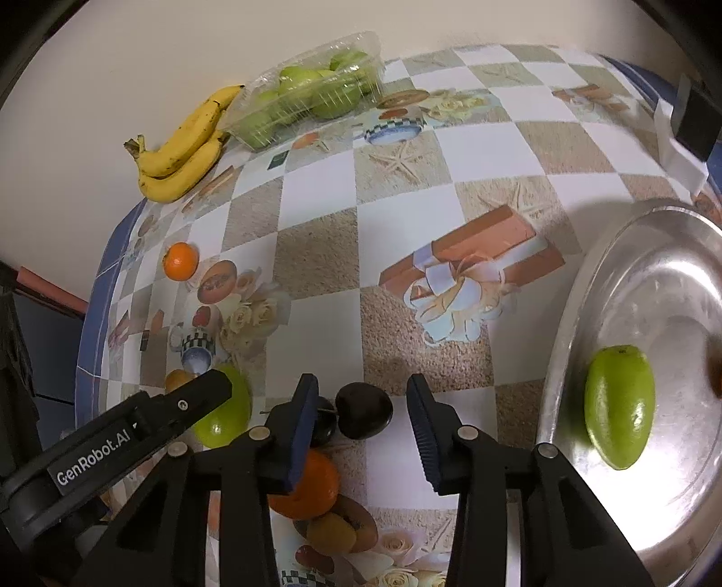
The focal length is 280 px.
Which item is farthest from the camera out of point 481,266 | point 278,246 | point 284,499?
point 278,246

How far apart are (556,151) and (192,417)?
0.276m

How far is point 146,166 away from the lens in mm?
276

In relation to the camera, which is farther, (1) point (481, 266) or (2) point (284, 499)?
(1) point (481, 266)

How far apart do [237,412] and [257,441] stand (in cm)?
8.7

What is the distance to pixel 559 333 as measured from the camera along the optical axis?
0.086 metres

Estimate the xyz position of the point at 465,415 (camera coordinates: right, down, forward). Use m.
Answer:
(0.050, 0.050, 0.119)

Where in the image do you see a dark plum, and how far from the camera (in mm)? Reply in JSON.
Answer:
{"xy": [365, 409], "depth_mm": 119}

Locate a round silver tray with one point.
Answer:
(599,288)

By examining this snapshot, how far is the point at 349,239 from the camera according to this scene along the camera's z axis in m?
0.173

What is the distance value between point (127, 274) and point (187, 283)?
22.6cm

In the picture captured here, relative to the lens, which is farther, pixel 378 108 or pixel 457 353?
pixel 378 108

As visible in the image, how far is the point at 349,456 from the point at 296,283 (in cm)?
11.2

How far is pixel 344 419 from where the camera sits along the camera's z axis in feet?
0.397

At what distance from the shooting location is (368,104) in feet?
0.731

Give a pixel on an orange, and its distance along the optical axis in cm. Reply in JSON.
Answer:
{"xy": [312, 486], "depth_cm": 10.7}

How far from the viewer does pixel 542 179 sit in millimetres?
136

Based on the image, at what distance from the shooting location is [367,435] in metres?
0.120

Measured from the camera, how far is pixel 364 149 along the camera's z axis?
195 millimetres

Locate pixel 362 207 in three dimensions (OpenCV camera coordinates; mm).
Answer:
(2, -70, 178)
